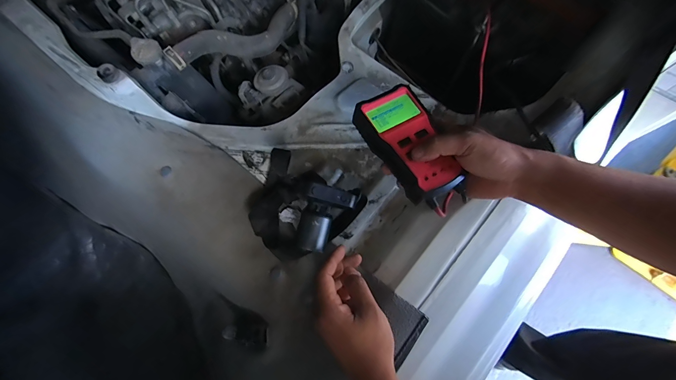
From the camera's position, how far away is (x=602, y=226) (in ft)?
1.086

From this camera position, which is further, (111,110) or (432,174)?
(111,110)

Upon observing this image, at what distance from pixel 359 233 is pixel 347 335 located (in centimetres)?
16.3

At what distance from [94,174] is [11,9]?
292mm

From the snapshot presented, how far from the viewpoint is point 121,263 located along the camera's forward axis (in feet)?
2.030

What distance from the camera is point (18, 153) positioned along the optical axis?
629mm

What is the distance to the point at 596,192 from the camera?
1.041 feet

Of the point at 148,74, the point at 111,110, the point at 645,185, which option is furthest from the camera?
the point at 148,74

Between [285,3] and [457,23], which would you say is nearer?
[457,23]

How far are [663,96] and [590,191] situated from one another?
21.5 cm

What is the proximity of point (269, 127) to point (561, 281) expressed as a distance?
1265mm

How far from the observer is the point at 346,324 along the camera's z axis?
1.067ft

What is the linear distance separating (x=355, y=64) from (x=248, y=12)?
0.257 metres

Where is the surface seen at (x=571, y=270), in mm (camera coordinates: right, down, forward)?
(889, 306, 1192)

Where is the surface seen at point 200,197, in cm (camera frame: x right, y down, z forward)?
(-20.0, 1.1, 45.5)

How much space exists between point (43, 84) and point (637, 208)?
2.444 ft

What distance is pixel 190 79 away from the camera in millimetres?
613

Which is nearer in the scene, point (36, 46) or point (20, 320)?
point (36, 46)

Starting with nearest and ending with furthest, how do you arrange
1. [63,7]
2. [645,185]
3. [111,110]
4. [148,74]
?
[645,185] < [111,110] < [148,74] < [63,7]

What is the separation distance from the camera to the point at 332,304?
0.334m

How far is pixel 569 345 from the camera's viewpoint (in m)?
0.708

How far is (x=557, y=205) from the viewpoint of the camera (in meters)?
0.342

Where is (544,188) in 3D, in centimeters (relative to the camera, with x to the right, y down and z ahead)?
(22.2, -0.1, 33.8)
